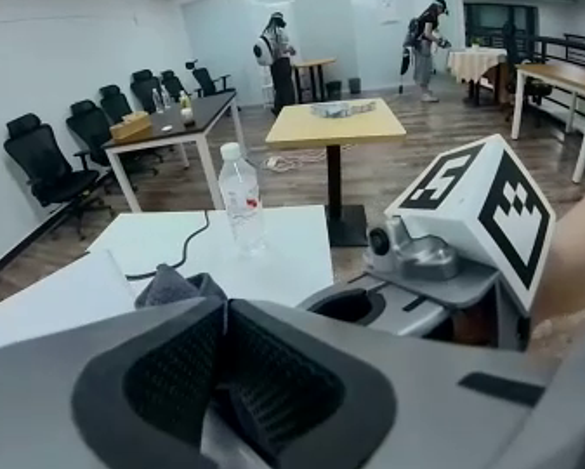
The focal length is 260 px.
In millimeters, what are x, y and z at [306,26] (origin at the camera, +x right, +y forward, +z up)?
(427, 3751, 3551)

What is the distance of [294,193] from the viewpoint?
2.126 meters

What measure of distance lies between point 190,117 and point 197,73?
3.491 meters

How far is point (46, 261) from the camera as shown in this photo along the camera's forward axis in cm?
154.4

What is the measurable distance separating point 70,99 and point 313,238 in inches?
121.61

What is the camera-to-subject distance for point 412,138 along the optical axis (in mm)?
2663

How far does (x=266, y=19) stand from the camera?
3665 millimetres

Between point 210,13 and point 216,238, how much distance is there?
5.158 meters

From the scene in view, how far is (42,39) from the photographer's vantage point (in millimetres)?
1367

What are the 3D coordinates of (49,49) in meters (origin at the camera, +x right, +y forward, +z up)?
(-2.431, 1.491, 1.825)

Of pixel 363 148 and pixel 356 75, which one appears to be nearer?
pixel 363 148

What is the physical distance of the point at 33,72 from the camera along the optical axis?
1.401 metres

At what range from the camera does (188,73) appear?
410.3 cm

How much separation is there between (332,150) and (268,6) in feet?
13.486

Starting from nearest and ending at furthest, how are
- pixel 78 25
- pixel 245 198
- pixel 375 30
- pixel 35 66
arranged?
pixel 245 198, pixel 35 66, pixel 78 25, pixel 375 30

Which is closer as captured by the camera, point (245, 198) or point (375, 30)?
point (245, 198)

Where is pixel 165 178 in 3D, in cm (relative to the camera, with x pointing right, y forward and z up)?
(-133.8, 252.1, 57.5)

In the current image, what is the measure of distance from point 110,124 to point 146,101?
86.1cm

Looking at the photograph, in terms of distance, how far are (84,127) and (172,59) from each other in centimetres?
266.5

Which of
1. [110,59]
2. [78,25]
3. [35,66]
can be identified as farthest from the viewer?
[110,59]

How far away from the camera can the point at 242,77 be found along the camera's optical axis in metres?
4.324

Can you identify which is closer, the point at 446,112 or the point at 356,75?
the point at 446,112

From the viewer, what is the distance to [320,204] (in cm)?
199.5
